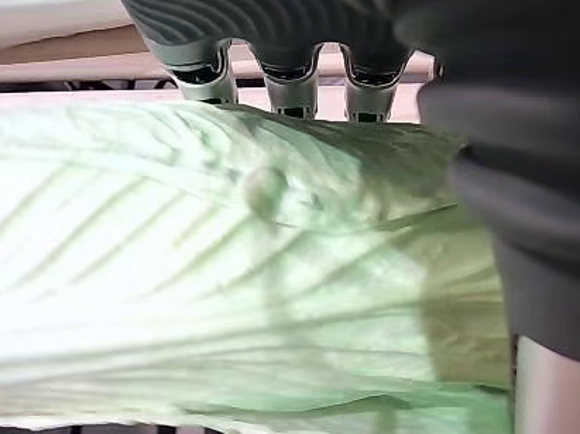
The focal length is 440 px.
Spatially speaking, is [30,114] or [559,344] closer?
[559,344]

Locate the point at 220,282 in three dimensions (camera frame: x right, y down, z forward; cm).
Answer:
(-1.5, 1.5, 9.8)

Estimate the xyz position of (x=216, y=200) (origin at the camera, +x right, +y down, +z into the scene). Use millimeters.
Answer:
(-17, -3, 106)

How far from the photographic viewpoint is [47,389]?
0.316ft

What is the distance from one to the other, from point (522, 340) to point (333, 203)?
5.2 cm

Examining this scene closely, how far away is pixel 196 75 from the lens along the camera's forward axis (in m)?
0.124

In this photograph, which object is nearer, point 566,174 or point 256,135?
point 566,174

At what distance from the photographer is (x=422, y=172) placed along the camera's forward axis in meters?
0.109

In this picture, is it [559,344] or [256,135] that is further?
[256,135]

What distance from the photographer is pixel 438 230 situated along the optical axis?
102mm

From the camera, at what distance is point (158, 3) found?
90 mm

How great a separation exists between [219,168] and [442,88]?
0.203 feet

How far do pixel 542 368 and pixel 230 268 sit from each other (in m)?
0.064

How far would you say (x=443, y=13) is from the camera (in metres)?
0.051

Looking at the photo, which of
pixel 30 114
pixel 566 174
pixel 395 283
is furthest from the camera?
pixel 30 114

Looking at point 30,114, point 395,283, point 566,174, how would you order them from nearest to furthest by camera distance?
point 566,174, point 395,283, point 30,114

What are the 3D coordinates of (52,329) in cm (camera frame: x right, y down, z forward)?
(-4.9, 2.4, 9.5)

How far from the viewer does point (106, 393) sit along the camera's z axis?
0.096 meters

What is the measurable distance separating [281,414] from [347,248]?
0.043 m

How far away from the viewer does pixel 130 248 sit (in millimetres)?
98

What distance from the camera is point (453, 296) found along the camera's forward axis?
9.7 cm

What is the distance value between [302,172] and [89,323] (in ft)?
0.189

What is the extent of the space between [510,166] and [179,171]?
0.077 m
